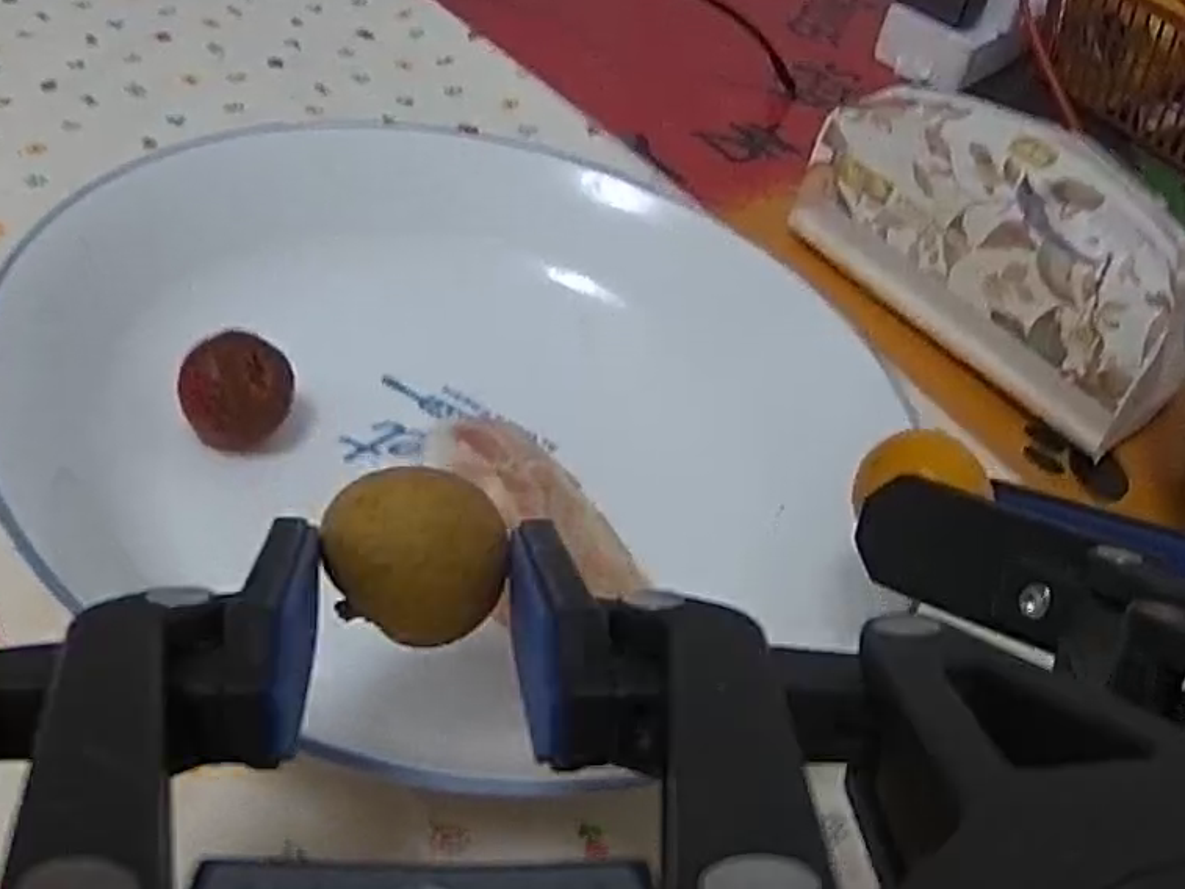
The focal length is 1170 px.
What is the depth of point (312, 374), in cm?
28.7
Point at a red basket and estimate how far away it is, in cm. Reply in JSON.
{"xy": [1171, 72], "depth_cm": 56.2}
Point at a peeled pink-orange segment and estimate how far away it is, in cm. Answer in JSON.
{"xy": [561, 479], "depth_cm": 24.2}
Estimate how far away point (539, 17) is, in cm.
54.0
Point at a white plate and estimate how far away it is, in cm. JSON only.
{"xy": [590, 246], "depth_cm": 32.1}
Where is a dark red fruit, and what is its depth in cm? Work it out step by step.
Pixel: (234, 385)
Edge pixels: (192, 347), (278, 434)
Size in pixels = √((278 − 192)² + (434 − 347)²) = 122 px
Real size ≈ 2.7 cm
Depth = focal length × real size ÷ size in pixels = 1170 × 2.7 ÷ 122 = 25.9 cm
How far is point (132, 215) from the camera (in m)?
0.28
